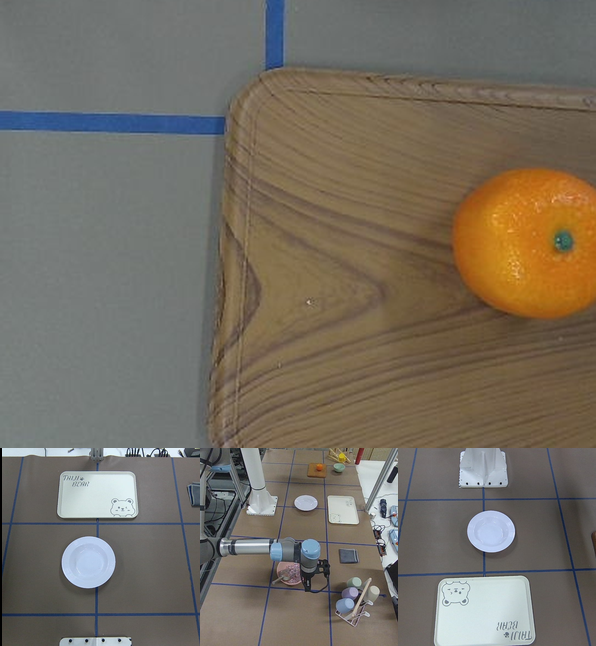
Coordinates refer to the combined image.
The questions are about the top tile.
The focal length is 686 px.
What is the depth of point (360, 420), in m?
0.35
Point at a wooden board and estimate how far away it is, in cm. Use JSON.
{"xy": [372, 401], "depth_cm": 35.0}
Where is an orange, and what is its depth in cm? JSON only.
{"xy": [536, 243], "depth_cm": 30.7}
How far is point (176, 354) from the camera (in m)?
0.36
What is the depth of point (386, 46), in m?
0.38
